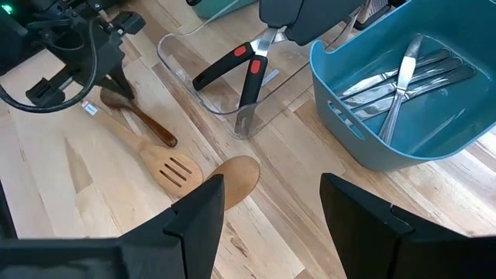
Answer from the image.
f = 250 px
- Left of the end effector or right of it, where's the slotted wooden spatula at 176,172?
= left
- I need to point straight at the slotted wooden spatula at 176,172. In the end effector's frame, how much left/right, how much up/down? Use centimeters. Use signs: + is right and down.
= (-12.7, 12.4)
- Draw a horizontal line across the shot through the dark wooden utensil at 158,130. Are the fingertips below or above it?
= below
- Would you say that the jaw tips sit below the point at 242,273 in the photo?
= no
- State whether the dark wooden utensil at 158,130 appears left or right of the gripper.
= left
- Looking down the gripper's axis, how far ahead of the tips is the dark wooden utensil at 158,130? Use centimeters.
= 29.1
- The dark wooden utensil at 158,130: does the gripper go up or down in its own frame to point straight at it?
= down
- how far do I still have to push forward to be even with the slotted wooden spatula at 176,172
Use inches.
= 9.5
